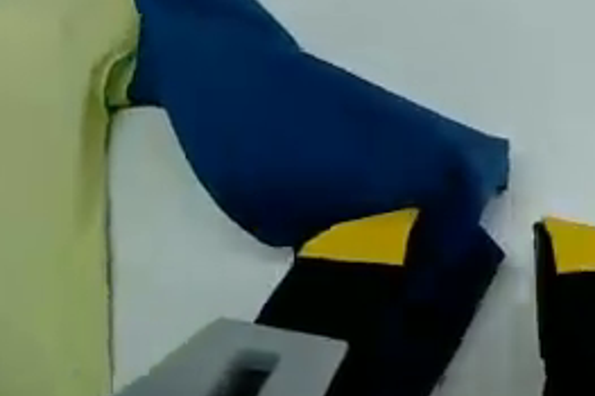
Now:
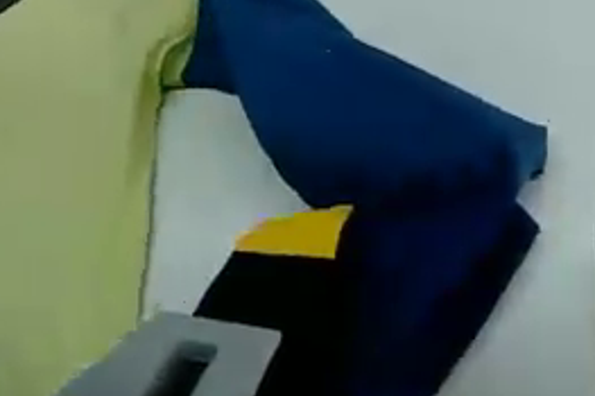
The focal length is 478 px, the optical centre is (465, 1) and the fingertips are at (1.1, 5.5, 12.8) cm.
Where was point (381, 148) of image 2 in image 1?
[330, 168]
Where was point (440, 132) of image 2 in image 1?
[386, 146]
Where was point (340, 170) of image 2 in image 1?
[289, 193]
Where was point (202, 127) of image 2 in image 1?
[150, 148]
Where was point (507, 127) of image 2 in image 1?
[459, 138]
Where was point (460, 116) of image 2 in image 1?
[406, 128]
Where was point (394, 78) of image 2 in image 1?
[339, 90]
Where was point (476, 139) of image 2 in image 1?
[424, 152]
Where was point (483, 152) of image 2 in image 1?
[432, 167]
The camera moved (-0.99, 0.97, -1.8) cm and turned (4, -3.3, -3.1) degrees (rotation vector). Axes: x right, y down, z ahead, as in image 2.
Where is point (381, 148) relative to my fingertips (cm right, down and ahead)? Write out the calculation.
Same point in image 1: (330, 168)
Lens distortion: too large to triangulate
Depth by eye ≈ 14.1 cm
Right of the camera ≈ -2.6 cm
Down from the camera ≈ 4.5 cm
Offset = (right, down, depth) - fingertips = (-2.6, 4.5, 14.1) - (1.1, 5.5, 12.8) = (-3.7, -1.0, 1.3) cm
Between the fingers? maybe
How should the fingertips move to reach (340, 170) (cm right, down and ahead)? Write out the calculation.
Same point in image 1: (289, 193)
Lens distortion: too large to triangulate
Depth by eye ≈ 14.1 cm
Right of the camera ≈ -4.0 cm
Down from the camera ≈ 5.4 cm
Offset = (right, down, depth) - fingertips = (-4.0, 5.4, 14.1) - (1.1, 5.5, 12.8) = (-5.1, -0.1, 1.3) cm
Between the fingers? no
